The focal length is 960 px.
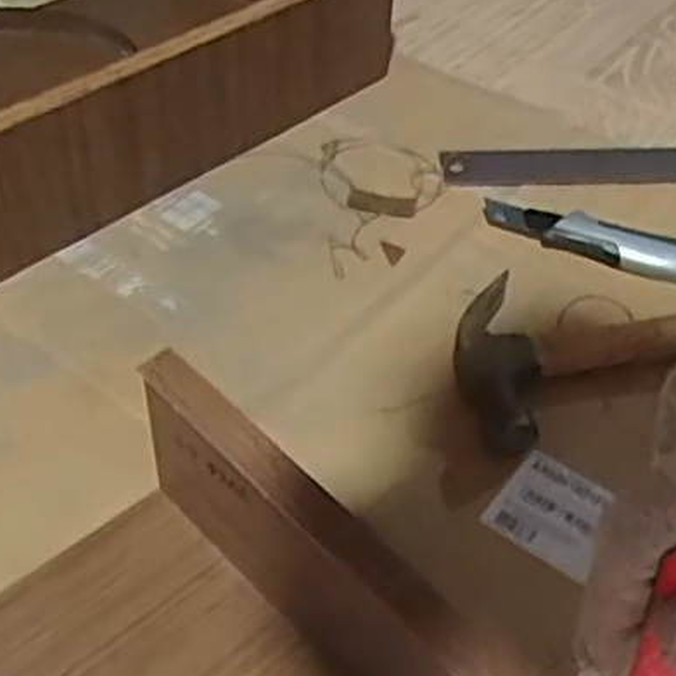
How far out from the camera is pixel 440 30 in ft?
3.11

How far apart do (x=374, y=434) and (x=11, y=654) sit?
0.783ft

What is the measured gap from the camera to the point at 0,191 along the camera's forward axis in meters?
0.63

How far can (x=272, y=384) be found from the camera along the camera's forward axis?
0.61 meters

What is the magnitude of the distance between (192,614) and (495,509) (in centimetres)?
18.3

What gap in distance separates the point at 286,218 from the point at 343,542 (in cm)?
37.1

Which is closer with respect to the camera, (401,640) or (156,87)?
(401,640)

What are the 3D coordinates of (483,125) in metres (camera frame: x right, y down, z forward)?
(0.125, -0.183, 0.824)

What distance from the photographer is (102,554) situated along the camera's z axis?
0.50 m

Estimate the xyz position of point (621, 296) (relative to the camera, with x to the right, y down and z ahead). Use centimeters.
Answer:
(20.1, -2.9, 68.0)

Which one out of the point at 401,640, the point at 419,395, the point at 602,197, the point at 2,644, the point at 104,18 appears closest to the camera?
the point at 401,640

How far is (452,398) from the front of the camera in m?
0.61

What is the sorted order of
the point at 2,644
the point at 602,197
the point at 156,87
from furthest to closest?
the point at 602,197 → the point at 156,87 → the point at 2,644

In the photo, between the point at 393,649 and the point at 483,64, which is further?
the point at 483,64

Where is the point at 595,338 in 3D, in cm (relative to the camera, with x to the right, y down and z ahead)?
(16.7, 0.0, 62.2)

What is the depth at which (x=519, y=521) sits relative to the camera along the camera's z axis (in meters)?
0.55

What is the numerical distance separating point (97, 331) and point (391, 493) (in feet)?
0.74

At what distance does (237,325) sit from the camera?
64.8 centimetres

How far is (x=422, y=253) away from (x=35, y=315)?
276 mm

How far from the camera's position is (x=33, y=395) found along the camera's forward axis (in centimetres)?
60.3

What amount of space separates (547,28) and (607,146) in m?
0.21

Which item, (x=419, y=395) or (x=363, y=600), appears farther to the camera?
(x=419, y=395)

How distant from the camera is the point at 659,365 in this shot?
618 millimetres
